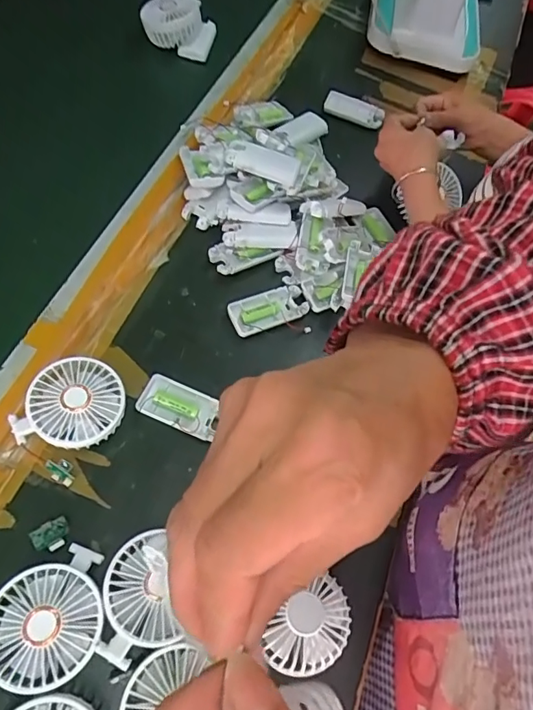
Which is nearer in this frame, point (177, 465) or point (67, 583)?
point (67, 583)

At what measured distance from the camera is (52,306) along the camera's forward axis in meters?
0.548

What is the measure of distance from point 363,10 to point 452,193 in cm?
49.5

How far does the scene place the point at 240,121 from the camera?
2.398 ft

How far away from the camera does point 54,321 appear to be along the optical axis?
1.778 feet

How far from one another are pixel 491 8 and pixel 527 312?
1260 millimetres

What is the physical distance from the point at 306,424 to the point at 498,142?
2.312 feet

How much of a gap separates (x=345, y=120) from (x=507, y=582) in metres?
0.723

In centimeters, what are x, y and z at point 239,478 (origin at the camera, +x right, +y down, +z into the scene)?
(-0.8, 3.6, 14.7)

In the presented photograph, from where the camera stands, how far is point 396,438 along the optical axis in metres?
0.146

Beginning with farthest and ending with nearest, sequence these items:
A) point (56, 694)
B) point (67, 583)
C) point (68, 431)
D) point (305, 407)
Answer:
point (68, 431) > point (67, 583) > point (56, 694) > point (305, 407)

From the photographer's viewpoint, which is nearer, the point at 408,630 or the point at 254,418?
the point at 254,418

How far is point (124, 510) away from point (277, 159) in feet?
1.488

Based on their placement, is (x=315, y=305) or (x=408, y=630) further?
(x=315, y=305)

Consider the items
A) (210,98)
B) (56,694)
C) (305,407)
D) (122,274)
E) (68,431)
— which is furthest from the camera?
(210,98)

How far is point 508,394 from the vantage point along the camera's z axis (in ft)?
0.649

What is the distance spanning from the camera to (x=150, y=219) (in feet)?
2.055

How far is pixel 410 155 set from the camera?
593 mm

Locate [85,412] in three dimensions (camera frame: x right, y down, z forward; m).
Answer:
(-0.175, 0.055, 0.491)

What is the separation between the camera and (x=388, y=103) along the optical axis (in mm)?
835

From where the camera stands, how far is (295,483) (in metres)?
0.132

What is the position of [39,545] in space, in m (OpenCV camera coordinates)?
(-0.202, 0.170, 0.456)

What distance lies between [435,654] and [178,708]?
340 millimetres
